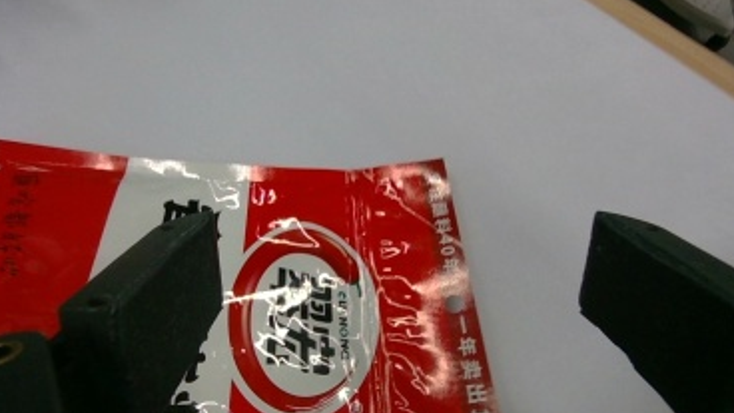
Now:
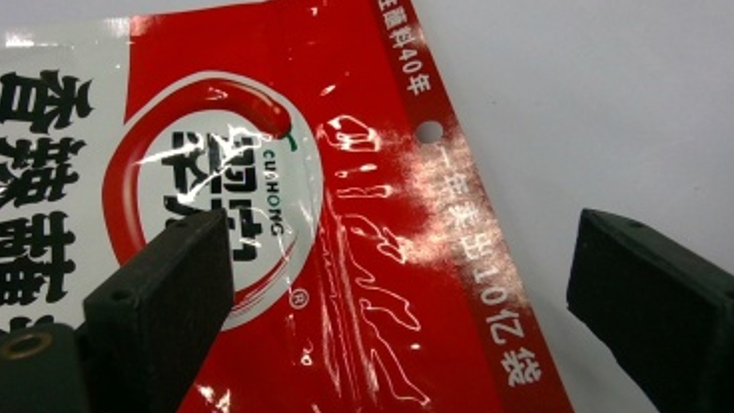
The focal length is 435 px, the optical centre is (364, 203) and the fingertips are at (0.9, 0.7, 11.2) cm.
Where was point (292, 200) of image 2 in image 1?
[356, 334]
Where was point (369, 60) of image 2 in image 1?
[419, 238]
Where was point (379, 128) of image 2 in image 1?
[421, 293]
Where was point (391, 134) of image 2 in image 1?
[428, 299]
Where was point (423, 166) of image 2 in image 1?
[448, 328]
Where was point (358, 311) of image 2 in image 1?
out of view
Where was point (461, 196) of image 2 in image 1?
[470, 355]
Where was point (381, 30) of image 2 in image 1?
[429, 217]
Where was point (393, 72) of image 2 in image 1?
[434, 252]
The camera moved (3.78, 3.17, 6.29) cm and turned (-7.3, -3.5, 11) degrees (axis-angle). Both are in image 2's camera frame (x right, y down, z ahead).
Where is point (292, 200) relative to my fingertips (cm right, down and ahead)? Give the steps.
Match in image 1: (356, 334)
Lens distortion: small
Without the rotation = (356, 334) rotated by (7.3, 3.5, -11) degrees = (402, 273)
Shift in x = 402 - 292 = 110 px
Pixels from centre = 402 - 364 = 38 px
Depth = (focal length * move right - pixels from centre * move ahead) / shift = (435 * 3.78 - 38 * 6.29) / 110 = (1644.3 - 239.02) / 110 = 1405.28 / 110 = 12.8 cm
Right of the camera = (x - centre x) * depth / focal length = (292 - 364) * 12.8 / 435 = -2.1 cm
Down from the camera = (y - centre y) * depth / focal length = (200 - 203) * 12.8 / 435 = -0.1 cm
Offset = (right, down, depth) - fingertips = (-2.1, -0.1, 12.8) - (0.9, 0.7, 11.2) = (-3.0, -0.8, 1.6) cm
Would the fingertips close on that exact spot? no
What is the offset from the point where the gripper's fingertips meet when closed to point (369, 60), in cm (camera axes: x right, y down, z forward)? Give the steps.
Match in image 1: (419, 238)
Lens distortion: small
Without the rotation = (419, 238) rotated by (7.3, 3.5, -11) degrees = (446, 169)
Shift in y = 169 - 60 = 109 px
Pixels from centre = 169 - 203 = -34 px
Depth = (focal length * move down - pixels from centre * move ahead) / shift = (435 * 3.17 - (-34) * 6.29) / 109 = (1378.95 - (-213.86)) / 109 = 1592.81 / 109 = 14.6 cm
Right of the camera = (x - centre x) * depth / focal length = (369 - 364) * 14.6 / 435 = 0.2 cm
Down from the camera = (y - centre y) * depth / focal length = (60 - 203) * 14.6 / 435 = -4.8 cm
Offset = (right, down, depth) - fingertips = (0.2, -4.8, 14.6) - (0.9, 0.7, 11.2) = (-0.7, -5.5, 3.4) cm
Would the fingertips close on that exact spot? no
